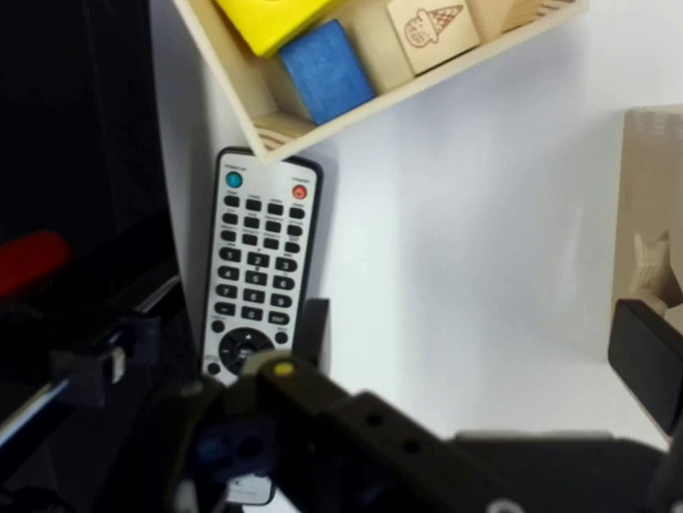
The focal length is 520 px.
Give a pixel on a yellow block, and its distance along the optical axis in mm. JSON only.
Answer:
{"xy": [274, 22], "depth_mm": 219}

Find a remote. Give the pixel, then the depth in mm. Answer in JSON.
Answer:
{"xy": [260, 264], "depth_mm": 260}

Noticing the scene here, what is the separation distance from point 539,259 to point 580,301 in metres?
0.034

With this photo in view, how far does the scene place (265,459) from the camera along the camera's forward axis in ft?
0.385

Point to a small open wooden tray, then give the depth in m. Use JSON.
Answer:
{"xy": [424, 80], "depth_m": 0.194}

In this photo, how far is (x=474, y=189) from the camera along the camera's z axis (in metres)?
0.261

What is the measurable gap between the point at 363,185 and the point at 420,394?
12.6 centimetres

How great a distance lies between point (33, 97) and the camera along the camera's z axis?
1.056m

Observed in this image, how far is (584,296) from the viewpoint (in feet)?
0.900

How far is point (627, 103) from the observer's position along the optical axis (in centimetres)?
24.0

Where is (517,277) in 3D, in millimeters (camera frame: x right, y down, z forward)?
(94, 11, 274)

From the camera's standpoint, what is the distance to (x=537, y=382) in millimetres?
293

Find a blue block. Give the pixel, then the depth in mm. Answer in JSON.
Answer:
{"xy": [326, 71], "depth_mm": 233}

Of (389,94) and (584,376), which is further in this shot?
(584,376)

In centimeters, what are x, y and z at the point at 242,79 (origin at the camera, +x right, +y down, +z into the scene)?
(-4.0, -7.2, 21.4)

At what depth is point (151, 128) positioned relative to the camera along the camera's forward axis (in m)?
1.057

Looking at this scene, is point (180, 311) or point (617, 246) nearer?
point (617, 246)

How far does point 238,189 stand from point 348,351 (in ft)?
0.361

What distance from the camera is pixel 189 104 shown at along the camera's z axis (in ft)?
0.854

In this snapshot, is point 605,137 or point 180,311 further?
point 180,311

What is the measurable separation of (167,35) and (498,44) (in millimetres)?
154
